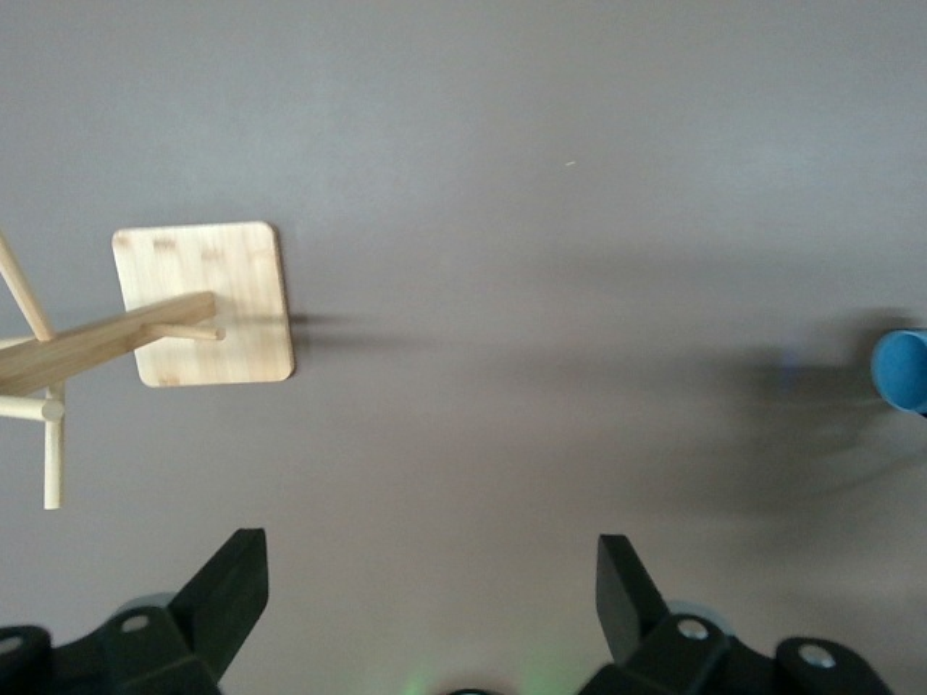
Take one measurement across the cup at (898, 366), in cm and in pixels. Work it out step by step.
True size ≈ 7.7 cm
Opposite edges: (898, 330), (898, 409)
Size in pixels = 409 - 330 = 79 px
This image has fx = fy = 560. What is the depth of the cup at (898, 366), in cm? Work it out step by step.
Depth = focal length * true size / size in pixels = 560 * 7.7 / 79 = 54.6 cm
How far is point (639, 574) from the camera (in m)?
0.127
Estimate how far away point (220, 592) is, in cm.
12.4
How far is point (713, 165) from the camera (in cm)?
53.1
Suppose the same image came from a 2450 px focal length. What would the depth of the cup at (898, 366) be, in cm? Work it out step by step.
Depth = focal length * true size / size in pixels = 2450 * 7.7 / 79 = 238.8 cm
